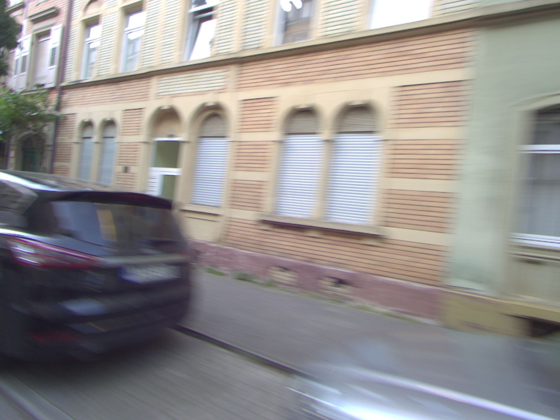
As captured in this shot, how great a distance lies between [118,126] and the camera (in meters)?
9.69

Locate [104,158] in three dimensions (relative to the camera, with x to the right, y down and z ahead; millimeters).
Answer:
(-5264, -1495, 10240)

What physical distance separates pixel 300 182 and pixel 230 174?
1.63 meters

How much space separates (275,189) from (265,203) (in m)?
0.36

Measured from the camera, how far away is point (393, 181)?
5.93m

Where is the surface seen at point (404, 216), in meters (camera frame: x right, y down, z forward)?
(2.05, 0.11, 5.78)

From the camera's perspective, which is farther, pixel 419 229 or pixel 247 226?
pixel 247 226

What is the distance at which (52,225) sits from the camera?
2585 mm

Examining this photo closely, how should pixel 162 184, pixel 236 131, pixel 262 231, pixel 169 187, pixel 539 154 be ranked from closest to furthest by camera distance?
pixel 539 154, pixel 262 231, pixel 236 131, pixel 162 184, pixel 169 187

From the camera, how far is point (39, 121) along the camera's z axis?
1066cm

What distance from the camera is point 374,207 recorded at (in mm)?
6058

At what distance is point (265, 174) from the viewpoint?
7.18 meters

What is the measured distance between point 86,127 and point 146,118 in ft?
10.0

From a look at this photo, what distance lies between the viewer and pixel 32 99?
10.4 metres

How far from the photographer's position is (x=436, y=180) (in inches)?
220

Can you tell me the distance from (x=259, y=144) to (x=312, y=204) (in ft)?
5.58

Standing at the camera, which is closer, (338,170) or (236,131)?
(338,170)

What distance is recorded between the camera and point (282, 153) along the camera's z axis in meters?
7.17

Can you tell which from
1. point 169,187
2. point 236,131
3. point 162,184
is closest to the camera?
point 236,131

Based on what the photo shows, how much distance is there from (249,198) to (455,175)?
387 cm

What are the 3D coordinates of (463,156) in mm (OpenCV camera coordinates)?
(2825, -784, 5433)

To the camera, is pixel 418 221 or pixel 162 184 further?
pixel 162 184

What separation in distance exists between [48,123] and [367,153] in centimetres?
1006
